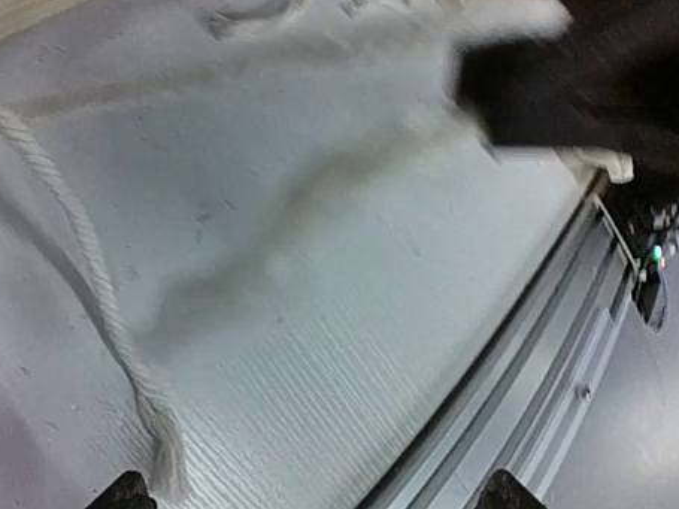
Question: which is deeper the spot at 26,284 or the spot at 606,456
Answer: the spot at 606,456

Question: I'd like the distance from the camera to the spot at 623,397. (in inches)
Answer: 13.9 in

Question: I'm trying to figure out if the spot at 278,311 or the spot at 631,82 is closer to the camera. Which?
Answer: the spot at 631,82

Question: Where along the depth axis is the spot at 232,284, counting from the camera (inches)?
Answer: 8.7 in

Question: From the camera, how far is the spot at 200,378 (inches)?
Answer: 7.9 in

